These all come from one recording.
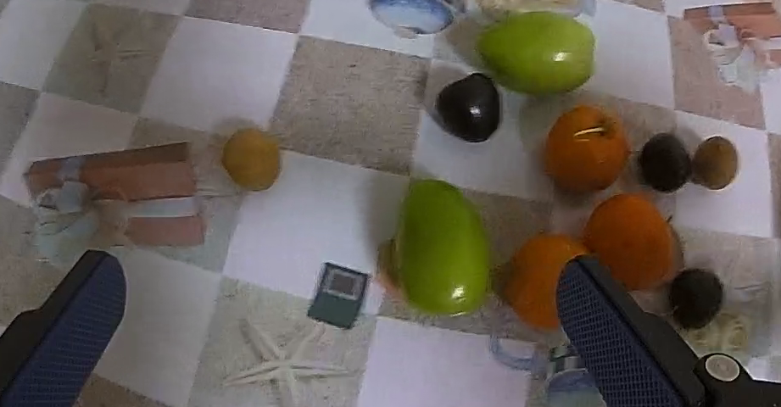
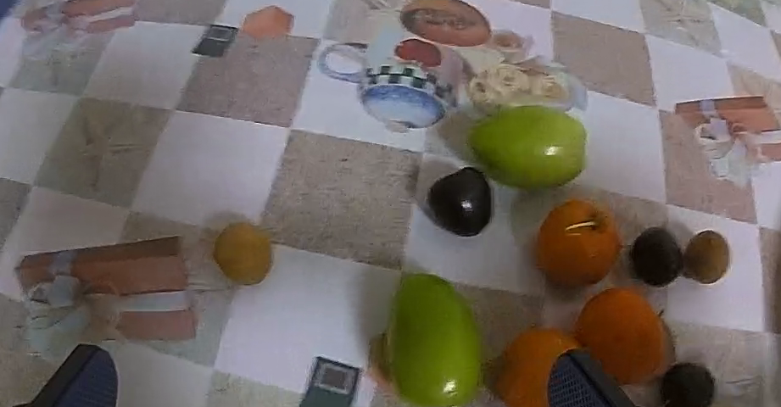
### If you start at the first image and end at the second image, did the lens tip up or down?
up

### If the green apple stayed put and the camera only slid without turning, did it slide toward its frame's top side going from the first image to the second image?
yes

